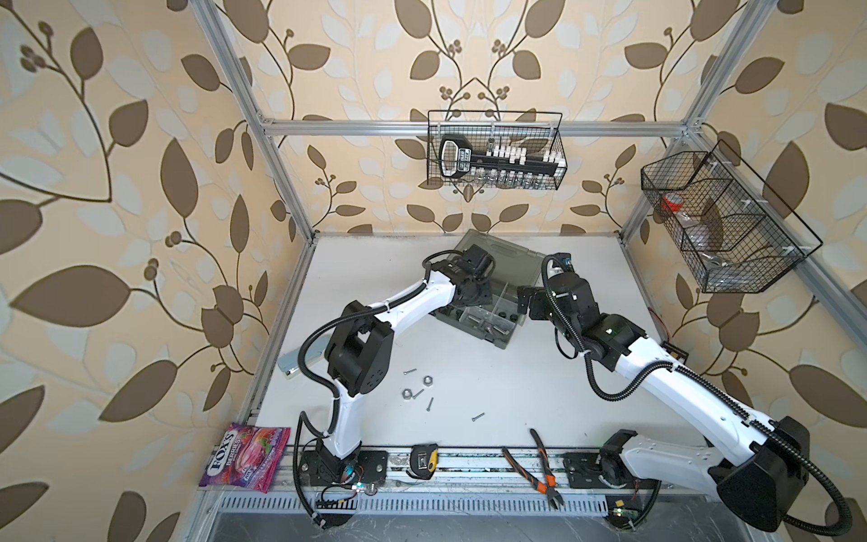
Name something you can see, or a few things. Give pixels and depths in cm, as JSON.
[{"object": "pile of silver nuts", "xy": [427, 380], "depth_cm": 88.6}, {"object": "yellow black tape measure", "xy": [426, 455], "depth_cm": 74.4}]
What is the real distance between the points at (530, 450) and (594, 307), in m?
0.418
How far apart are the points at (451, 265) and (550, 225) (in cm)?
68.2
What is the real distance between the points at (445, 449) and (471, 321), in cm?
34.9
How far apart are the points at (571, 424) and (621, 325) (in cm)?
39.4
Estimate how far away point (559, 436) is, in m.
0.799
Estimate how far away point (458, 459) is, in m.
0.775
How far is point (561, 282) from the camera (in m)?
0.579
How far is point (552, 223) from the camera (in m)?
1.223
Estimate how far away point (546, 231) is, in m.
1.248
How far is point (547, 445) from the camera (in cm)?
78.4
